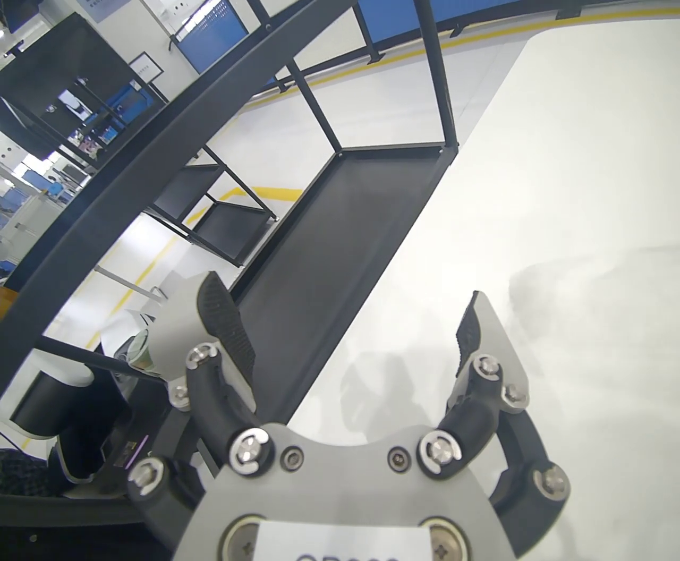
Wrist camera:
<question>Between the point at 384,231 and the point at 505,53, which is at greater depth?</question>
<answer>Checking the point at 384,231 against the point at 505,53, the farther from the camera turns out to be the point at 505,53.</answer>
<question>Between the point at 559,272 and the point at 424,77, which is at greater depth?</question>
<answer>Checking the point at 559,272 against the point at 424,77, the farther from the camera turns out to be the point at 424,77.</answer>
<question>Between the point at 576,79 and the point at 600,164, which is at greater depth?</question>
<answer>Checking the point at 576,79 against the point at 600,164, the farther from the camera turns out to be the point at 576,79.</answer>
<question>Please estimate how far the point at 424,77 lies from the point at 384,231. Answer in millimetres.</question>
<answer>A string stretched from the point at 424,77 to the point at 384,231 would measure 1727 mm.</answer>
